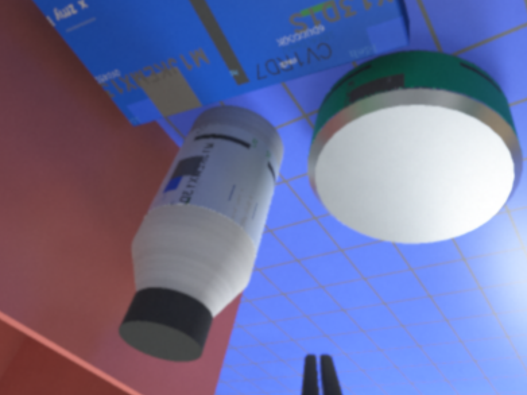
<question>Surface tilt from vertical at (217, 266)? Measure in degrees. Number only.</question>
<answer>28</answer>
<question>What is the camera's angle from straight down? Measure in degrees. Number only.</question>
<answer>49</answer>
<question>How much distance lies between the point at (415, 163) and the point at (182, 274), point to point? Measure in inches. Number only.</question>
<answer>3.8</answer>
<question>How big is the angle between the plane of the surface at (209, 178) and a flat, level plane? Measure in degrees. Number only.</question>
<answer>90</answer>
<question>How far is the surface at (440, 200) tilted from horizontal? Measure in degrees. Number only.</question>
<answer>0</answer>
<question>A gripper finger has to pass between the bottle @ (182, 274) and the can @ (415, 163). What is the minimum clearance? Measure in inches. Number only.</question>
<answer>0.7</answer>
